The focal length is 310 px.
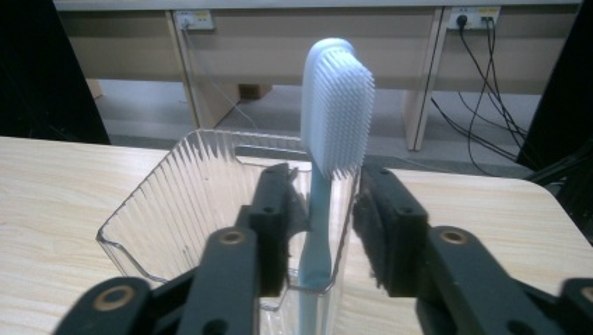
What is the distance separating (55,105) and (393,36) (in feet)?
4.524

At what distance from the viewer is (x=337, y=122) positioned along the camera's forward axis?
7.9cm

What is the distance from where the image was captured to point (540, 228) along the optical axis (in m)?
0.267

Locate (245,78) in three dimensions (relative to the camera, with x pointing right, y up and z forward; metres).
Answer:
(-0.246, 0.431, 1.478)

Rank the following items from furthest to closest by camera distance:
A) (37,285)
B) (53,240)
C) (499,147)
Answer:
(499,147) → (53,240) → (37,285)

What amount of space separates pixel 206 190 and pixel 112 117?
7.101ft

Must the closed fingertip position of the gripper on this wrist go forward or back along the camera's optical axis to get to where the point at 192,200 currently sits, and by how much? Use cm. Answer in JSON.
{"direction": "forward", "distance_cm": 8.4}

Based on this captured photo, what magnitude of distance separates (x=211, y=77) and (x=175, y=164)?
4.749 ft

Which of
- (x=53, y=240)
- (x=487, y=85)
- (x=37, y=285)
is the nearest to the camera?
(x=37, y=285)

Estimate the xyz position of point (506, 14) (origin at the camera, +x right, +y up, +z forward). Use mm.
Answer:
(788, 571, 1126)

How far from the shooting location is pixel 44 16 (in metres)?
0.977

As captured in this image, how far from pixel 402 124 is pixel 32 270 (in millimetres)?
1776

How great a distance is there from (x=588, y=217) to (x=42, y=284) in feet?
4.823

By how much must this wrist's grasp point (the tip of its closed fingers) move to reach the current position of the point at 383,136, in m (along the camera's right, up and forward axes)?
(0.480, 0.180, 1.579)

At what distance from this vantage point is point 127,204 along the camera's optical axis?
149 millimetres

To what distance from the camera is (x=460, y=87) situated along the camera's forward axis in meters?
1.316

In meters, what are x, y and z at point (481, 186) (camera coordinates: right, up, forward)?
(0.195, -0.020, 0.317)

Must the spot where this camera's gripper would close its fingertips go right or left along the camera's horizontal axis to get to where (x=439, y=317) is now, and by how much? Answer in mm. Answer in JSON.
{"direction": "right", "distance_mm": 21}

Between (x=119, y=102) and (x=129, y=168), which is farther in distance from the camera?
(x=119, y=102)

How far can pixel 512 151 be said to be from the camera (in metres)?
1.513

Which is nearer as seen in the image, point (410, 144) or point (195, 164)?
point (195, 164)

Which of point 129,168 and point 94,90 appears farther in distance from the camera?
point 94,90

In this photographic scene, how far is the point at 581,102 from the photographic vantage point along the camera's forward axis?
3.047 ft

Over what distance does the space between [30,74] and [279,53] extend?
0.957 metres

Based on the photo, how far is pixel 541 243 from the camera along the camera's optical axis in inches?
9.99

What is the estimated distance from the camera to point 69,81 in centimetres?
110.6

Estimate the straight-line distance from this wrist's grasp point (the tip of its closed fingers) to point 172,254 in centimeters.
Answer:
12.0
